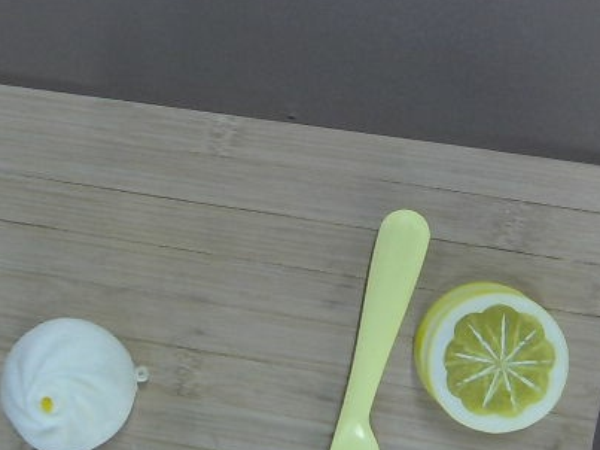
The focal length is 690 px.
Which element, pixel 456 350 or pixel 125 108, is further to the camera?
pixel 125 108

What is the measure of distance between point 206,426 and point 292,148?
135 mm

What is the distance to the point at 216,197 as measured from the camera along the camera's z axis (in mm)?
316

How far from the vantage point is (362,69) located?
0.325 metres

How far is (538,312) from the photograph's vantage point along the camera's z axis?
294 mm

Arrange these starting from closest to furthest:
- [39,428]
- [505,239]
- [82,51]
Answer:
[39,428] → [505,239] → [82,51]

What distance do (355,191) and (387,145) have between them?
0.025 m

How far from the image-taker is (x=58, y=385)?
0.286m

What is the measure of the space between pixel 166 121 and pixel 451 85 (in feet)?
0.440

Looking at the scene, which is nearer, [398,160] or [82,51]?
[398,160]

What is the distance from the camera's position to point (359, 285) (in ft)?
1.028

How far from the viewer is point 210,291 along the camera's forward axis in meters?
0.317

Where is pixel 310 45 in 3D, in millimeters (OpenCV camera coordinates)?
(5, -85, 325)

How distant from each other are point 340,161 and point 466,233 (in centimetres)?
6.4

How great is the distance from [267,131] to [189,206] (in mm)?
50

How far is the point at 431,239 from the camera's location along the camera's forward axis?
311 mm

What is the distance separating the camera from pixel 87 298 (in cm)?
32.1

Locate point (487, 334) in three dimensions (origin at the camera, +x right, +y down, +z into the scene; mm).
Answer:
(79, 46, 296)

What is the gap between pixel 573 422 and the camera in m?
0.311

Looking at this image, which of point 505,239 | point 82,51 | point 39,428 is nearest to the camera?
point 39,428

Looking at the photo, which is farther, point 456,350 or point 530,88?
point 530,88

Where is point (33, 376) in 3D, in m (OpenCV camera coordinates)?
(-0.113, 0.064, 0.288)

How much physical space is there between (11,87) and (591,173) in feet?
0.880
